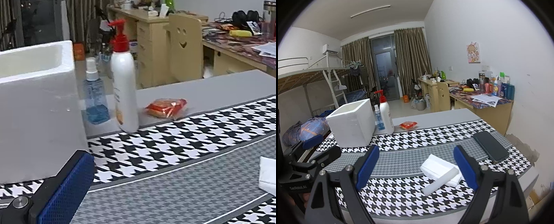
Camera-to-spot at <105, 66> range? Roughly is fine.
2619 mm
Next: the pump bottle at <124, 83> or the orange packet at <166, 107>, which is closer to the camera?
the pump bottle
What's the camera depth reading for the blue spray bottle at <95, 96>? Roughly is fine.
449 mm
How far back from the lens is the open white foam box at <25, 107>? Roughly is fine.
278 mm
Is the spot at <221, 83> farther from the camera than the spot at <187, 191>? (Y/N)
Y
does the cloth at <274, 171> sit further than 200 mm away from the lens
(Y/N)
Y
